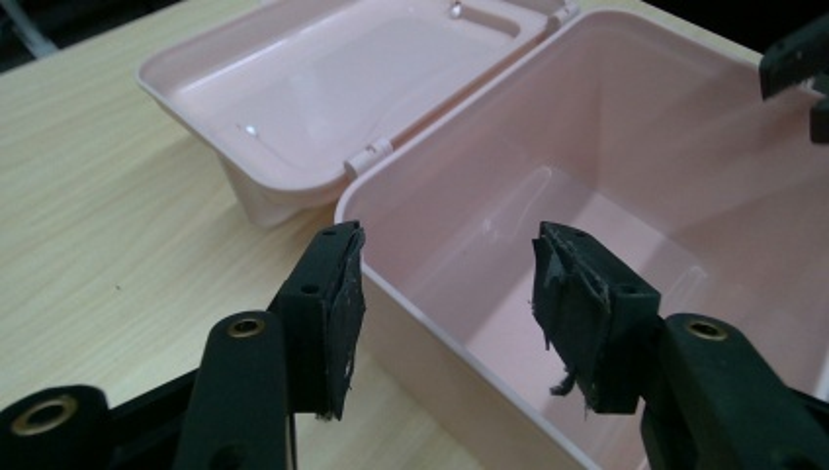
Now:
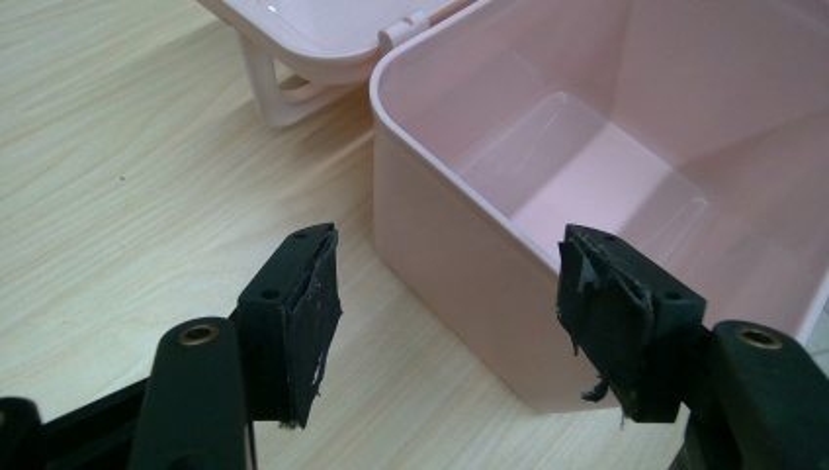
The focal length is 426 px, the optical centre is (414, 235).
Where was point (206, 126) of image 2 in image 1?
[200, 228]
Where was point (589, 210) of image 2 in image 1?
hidden
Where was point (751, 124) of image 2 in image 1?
[736, 195]
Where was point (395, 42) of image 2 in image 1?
[359, 171]
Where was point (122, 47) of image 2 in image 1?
[123, 156]
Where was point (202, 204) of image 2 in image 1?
[195, 309]
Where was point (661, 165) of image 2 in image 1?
[653, 234]
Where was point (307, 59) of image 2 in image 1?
[278, 191]
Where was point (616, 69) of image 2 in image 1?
[597, 144]
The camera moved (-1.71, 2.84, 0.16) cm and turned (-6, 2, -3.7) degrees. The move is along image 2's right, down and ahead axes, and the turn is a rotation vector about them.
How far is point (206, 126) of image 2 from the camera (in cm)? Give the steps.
Same point in image 1: (200, 228)
Lens distortion: small
Corrected for the turn = (200, 228) rotated by (6, -2, 3.7) degrees = (181, 168)
Parallax in y = 168 - 126 = 42 px
Pixels from centre = 168 - 235 = -67 px
Depth = (focal length * move down - pixels from centre * move ahead) / parallax = (426 * 2.84 - (-67) * 0.16) / 42 = (1209.84 - (-10.72)) / 42 = 1220.56 / 42 = 29.1 cm
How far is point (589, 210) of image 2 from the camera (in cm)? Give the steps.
Same point in image 1: hidden, so can't triangulate
Depth by eye ~ 28.7 cm
